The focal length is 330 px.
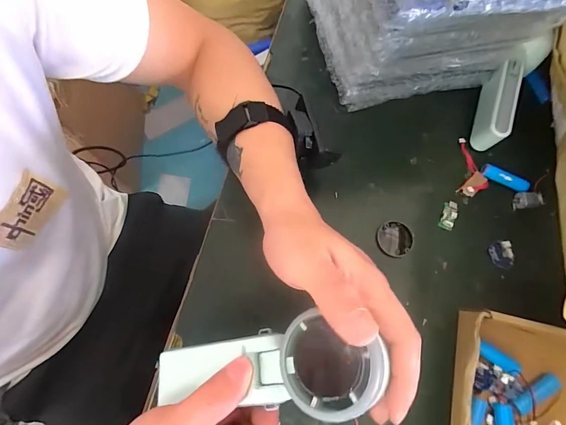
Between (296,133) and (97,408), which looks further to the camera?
(97,408)

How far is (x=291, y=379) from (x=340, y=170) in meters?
0.239

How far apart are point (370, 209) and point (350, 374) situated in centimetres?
21.1

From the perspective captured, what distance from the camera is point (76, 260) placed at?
0.356 meters

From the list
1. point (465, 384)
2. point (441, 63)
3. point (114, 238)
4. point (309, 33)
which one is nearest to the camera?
point (465, 384)

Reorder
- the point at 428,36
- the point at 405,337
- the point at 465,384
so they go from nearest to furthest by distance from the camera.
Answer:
the point at 405,337
the point at 465,384
the point at 428,36

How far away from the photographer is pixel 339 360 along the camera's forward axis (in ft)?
0.593

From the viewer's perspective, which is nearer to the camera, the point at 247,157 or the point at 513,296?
the point at 247,157

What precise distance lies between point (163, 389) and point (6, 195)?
181mm

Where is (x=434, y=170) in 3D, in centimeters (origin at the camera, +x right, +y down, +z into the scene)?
(17.4, -4.9, 38.0)

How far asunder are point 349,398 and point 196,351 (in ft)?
0.393

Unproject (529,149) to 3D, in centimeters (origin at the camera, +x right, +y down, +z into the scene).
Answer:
(31.6, -8.0, 42.4)

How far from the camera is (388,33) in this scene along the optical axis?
0.294 m

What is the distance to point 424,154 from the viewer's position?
0.385 meters

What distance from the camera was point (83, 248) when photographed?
361mm

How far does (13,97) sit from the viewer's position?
0.732ft

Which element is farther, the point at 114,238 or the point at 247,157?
the point at 114,238

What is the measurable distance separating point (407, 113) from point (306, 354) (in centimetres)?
31.5

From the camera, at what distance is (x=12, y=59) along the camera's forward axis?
0.216m

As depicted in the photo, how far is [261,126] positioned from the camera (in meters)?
0.287

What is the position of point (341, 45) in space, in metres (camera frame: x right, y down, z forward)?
(0.066, -0.188, 0.373)

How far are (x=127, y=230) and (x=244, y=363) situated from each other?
1.406 feet

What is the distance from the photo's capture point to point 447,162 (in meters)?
0.384
